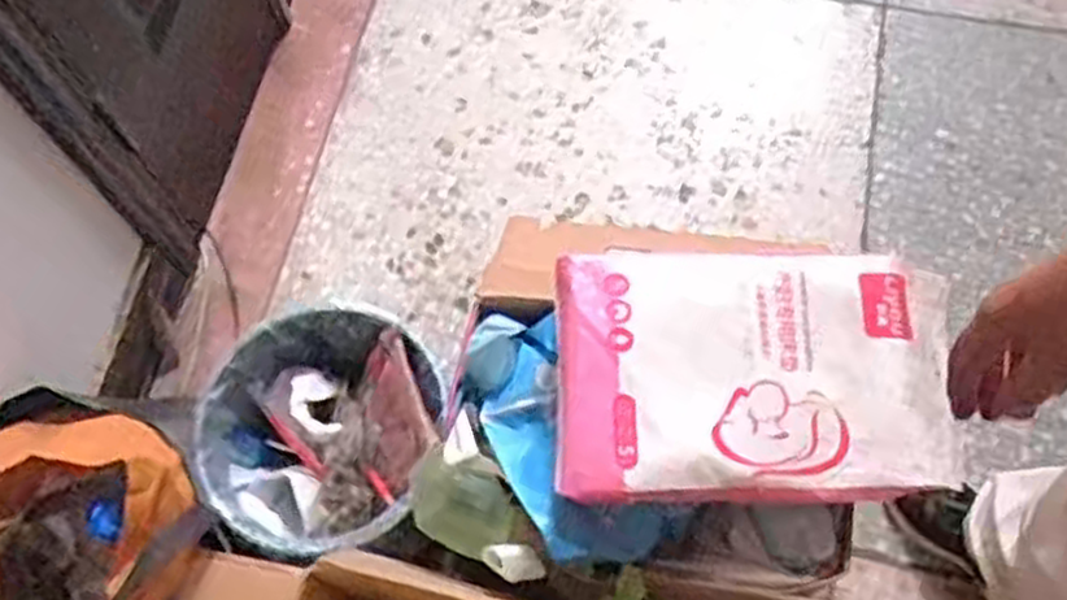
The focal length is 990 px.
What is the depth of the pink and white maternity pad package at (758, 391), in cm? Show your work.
Opposite edges: (557, 375), (946, 375)
Physical span ≈ 33.2 cm
Span in the image = 946 − 557 = 389 px
Distance = focal length × physical span / span in the image = 990 × 33.2 / 389 = 84.5 cm
